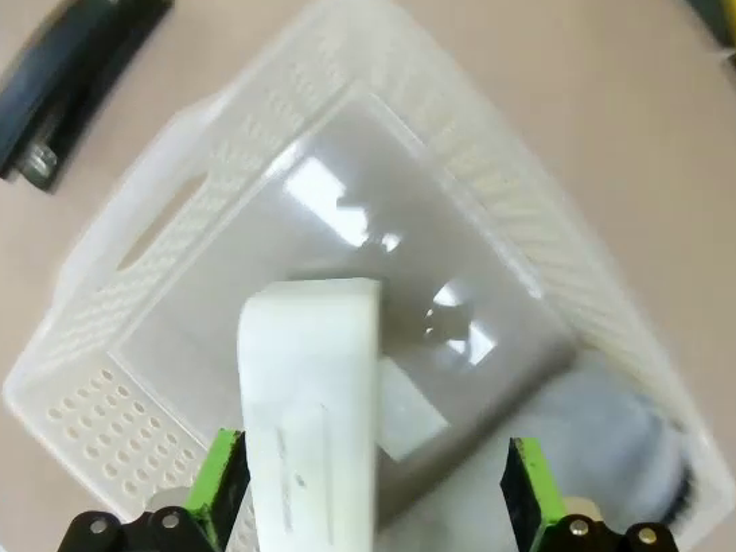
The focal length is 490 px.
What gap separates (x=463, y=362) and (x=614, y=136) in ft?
0.441

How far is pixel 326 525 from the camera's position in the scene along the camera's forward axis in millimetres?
175

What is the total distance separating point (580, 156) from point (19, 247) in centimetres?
33.1

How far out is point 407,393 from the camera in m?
0.244

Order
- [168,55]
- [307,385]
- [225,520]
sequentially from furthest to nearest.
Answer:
[168,55]
[307,385]
[225,520]

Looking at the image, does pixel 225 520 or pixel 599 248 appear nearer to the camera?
pixel 225 520

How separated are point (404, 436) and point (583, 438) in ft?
0.309

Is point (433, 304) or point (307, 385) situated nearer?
point (307, 385)

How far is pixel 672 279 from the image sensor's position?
0.716 ft

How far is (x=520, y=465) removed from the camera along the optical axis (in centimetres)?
12.2

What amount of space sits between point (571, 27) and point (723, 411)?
0.221 metres

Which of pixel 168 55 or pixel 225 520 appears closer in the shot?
pixel 225 520

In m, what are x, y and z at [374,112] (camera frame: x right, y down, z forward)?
(0.004, -0.077, 0.224)

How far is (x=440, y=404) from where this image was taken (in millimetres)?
243

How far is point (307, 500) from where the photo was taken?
6.84 inches

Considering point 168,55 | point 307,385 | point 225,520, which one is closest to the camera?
point 225,520

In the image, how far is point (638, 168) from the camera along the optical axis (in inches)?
8.36

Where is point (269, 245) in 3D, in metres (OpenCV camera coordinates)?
(-0.049, -0.015, 0.241)

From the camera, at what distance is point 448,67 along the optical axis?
0.709ft

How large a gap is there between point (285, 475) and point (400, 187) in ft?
0.449

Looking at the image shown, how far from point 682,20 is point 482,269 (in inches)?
6.94

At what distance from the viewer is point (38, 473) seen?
28.9 cm

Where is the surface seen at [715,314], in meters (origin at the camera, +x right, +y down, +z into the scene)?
(0.187, 0.018, 0.217)
